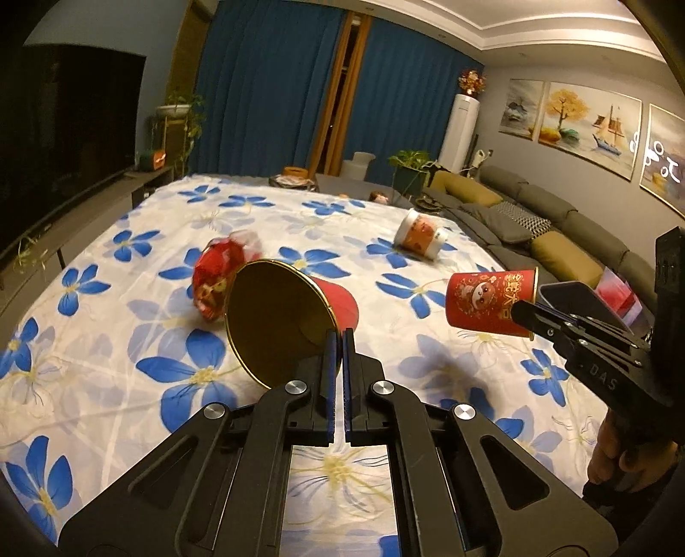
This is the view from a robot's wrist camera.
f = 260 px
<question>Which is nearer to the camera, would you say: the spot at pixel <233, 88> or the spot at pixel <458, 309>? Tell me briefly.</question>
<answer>Closer: the spot at pixel <458, 309></answer>
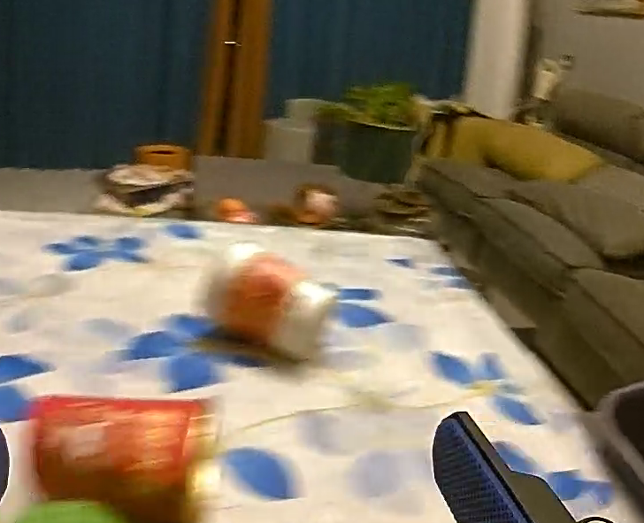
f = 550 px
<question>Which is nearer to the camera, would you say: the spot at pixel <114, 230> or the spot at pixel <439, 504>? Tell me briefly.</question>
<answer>Closer: the spot at pixel <439, 504></answer>
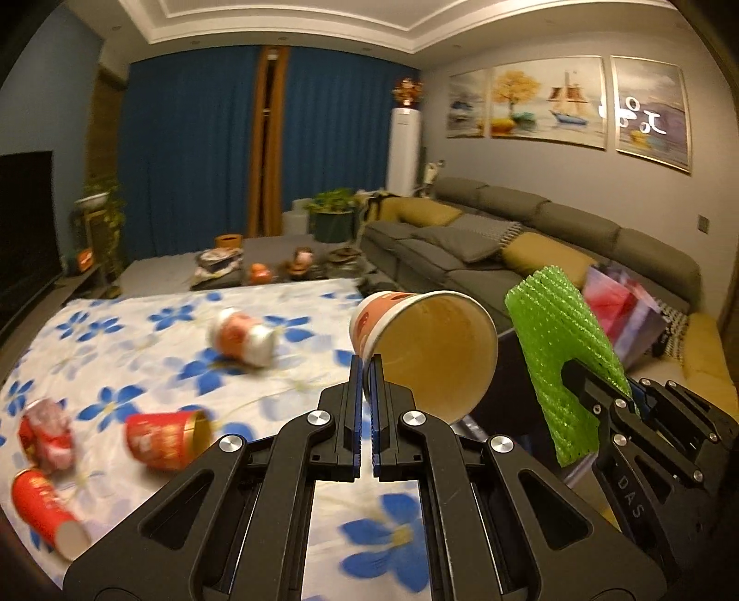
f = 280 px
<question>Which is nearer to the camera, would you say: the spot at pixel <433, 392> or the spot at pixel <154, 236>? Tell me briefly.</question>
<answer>Closer: the spot at pixel <433, 392></answer>
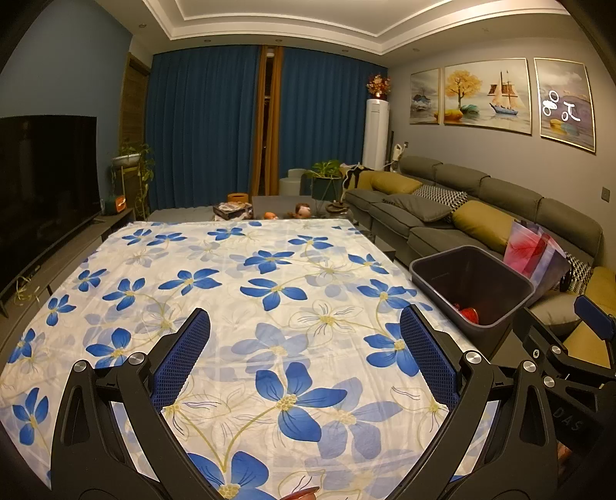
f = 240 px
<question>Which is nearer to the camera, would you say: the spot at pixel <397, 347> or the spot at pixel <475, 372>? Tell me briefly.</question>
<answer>Closer: the spot at pixel <475, 372></answer>
